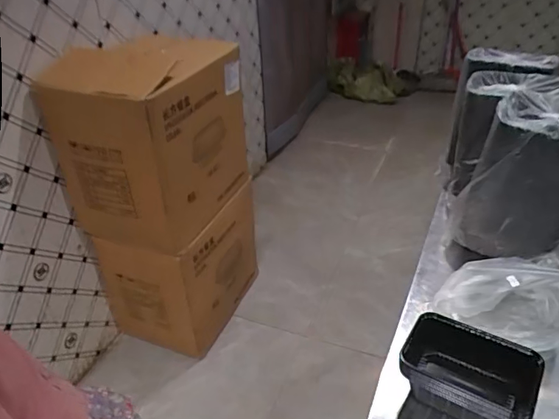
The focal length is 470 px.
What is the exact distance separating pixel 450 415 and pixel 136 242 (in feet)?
3.514

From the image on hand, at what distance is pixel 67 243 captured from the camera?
1.514m

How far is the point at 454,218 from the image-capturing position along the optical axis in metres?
1.001

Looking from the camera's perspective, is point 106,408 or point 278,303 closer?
point 106,408

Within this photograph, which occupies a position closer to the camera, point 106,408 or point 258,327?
point 106,408

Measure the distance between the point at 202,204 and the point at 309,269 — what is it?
0.789m

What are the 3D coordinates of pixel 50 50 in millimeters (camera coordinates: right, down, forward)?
(-602, -418, 1237)

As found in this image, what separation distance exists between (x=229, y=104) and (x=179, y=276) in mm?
563

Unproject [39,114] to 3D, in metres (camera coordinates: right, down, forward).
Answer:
(-0.658, -0.262, 1.293)

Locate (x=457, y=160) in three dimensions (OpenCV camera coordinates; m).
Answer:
(0.399, -0.110, 1.059)

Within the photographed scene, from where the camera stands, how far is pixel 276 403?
1633mm

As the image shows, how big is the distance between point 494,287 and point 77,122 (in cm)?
106.8

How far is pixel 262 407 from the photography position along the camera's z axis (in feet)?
5.379

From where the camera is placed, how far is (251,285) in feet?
6.738

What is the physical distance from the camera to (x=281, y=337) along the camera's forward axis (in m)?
1.859

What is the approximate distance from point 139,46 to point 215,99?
0.854 ft

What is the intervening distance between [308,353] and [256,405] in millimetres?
276

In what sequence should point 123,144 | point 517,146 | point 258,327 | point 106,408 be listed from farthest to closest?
point 258,327 > point 123,144 > point 517,146 > point 106,408

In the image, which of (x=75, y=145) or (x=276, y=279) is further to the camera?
(x=276, y=279)

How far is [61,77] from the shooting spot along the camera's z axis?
1227mm

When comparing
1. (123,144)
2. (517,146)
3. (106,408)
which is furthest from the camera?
(123,144)

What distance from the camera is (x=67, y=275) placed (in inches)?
61.15

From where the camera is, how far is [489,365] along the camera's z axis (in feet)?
2.352
